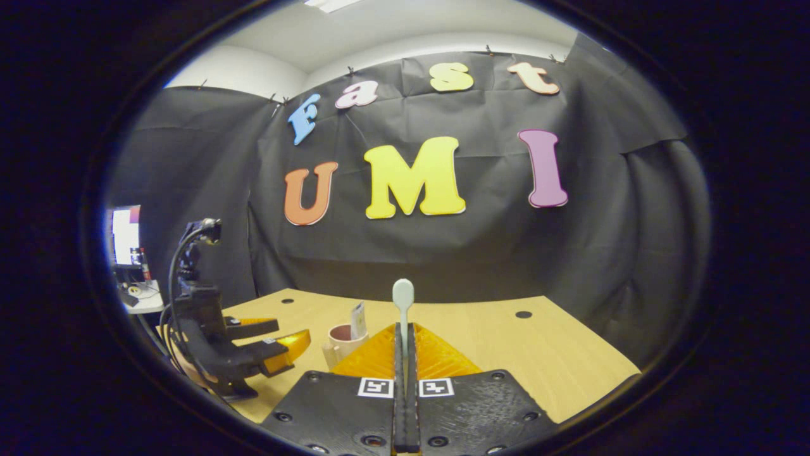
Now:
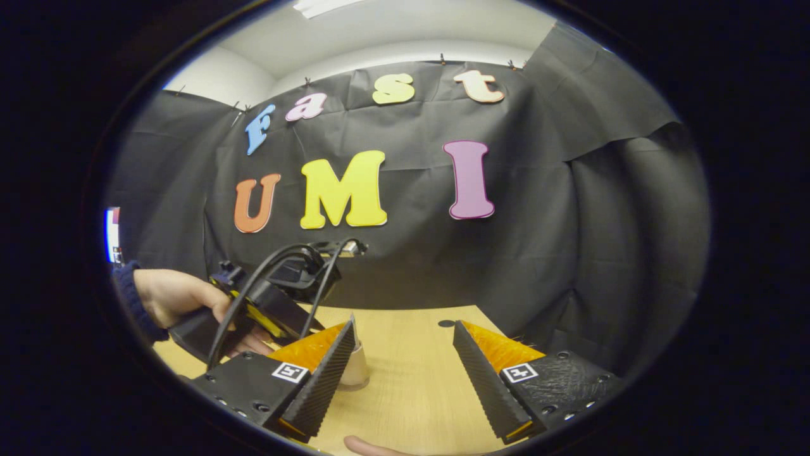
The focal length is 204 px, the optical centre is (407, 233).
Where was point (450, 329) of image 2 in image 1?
[529, 320]
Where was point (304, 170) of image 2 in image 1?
[367, 156]
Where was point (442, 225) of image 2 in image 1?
[521, 213]
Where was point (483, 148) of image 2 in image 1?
[554, 137]
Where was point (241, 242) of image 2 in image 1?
[293, 236]
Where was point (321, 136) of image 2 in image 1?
[382, 122]
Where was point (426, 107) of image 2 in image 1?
[487, 96]
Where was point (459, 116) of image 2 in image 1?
[523, 106]
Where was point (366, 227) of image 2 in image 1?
[443, 215]
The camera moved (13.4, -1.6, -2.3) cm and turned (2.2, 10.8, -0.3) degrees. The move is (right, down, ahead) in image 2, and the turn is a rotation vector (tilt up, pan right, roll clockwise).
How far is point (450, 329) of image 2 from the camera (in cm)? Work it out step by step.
Same point in image 1: (529, 320)
Lens distortion: too large to triangulate
Estimated depth ≈ 50.1 cm
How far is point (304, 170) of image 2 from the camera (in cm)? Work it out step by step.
Same point in image 1: (367, 156)
Lens distortion: too large to triangulate
Estimated depth ≈ 73.5 cm
